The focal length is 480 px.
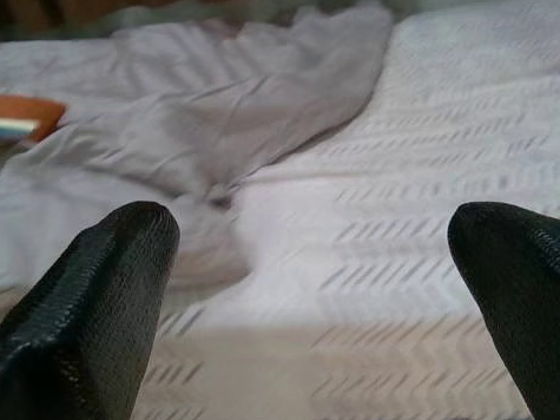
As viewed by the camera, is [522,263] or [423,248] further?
[423,248]

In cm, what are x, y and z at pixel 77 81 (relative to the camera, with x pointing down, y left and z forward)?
(-28.3, 44.9, 105.1)

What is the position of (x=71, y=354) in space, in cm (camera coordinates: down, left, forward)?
(1.8, 2.7, 6.2)

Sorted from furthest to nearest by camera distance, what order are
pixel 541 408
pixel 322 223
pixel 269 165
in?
pixel 269 165, pixel 322 223, pixel 541 408

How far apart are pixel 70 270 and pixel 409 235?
488 mm

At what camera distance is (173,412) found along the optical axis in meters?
0.561

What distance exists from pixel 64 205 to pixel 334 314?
0.312 m

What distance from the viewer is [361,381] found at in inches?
19.79

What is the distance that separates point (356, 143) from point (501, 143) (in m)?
0.200

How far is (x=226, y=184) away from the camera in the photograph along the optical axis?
632 millimetres

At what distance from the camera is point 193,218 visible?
20.42 inches

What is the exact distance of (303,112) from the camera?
711 millimetres

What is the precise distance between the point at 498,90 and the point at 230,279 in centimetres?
54.5

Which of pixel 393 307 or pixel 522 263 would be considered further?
pixel 393 307

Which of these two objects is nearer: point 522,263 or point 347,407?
point 522,263

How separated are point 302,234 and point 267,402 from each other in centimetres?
18.9

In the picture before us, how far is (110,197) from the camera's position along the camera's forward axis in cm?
55.2

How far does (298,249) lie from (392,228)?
10.8 cm

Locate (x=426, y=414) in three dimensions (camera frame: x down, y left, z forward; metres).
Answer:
(0.217, -0.155, 0.515)

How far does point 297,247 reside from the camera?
1.781 feet

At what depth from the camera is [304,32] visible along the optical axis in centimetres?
107.8

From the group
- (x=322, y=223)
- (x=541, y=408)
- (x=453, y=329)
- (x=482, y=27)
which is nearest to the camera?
(x=541, y=408)

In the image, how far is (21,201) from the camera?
0.528 m
